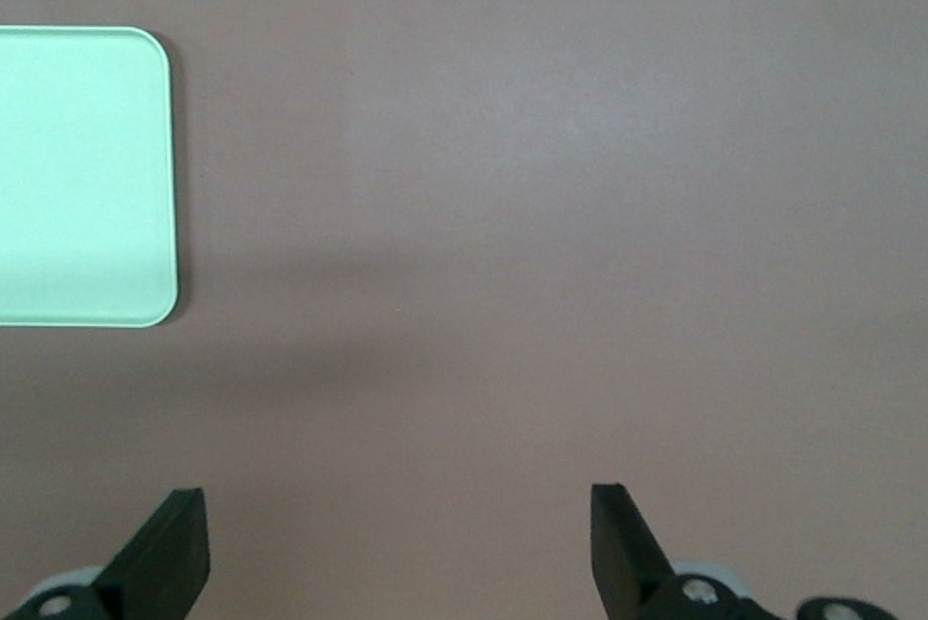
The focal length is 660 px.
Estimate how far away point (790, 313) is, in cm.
59.9
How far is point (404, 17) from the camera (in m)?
0.57
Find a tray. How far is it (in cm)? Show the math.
Pixel: (39, 222)
Edges: (37, 27), (37, 323)
Apparent span = 323 − 27 = 296 px
Actual span ≈ 26.5 cm
Distance = focal length × actual span ÷ apparent span = 660 × 26.5 ÷ 296 = 59.1 cm
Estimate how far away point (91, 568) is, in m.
0.63
